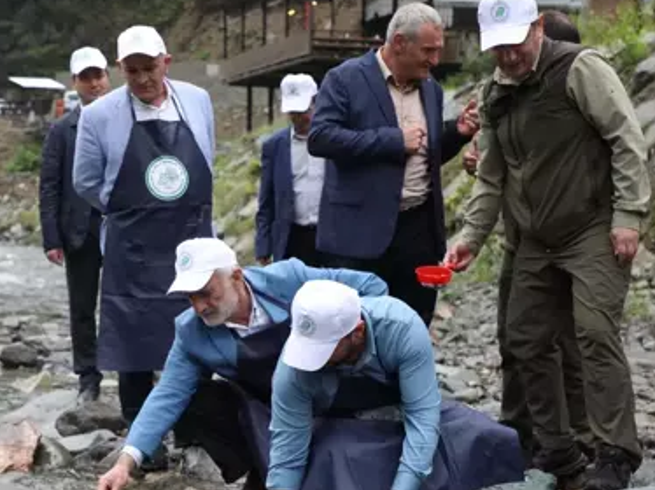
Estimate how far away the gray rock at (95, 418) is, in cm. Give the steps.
Endpoints: (55, 423), (124, 420)
True size ≈ 36.9 cm
Size in the image = sqrt((124 - 55)^2 + (423 - 420)^2) = 69 px
Focal length ≈ 1190 px
Depth = focal length * true size / size in the image = 1190 * 36.9 / 69 = 636.4 cm
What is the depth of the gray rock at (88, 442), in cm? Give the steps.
Endpoints: (63, 447), (116, 435)
True size ≈ 28.0 cm
Size in the image = sqrt((116 - 63)^2 + (447 - 435)^2) = 54 px
Depth = focal length * true size / size in the image = 1190 * 28.0 / 54 = 617.0 cm
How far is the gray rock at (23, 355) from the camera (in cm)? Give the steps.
Endpoints: (0, 358), (42, 354)
True size ≈ 34.5 cm
Size in the image = sqrt((42 - 0)^2 + (358 - 354)^2) = 42 px
Depth = focal length * true size / size in the image = 1190 * 34.5 / 42 = 977.5 cm
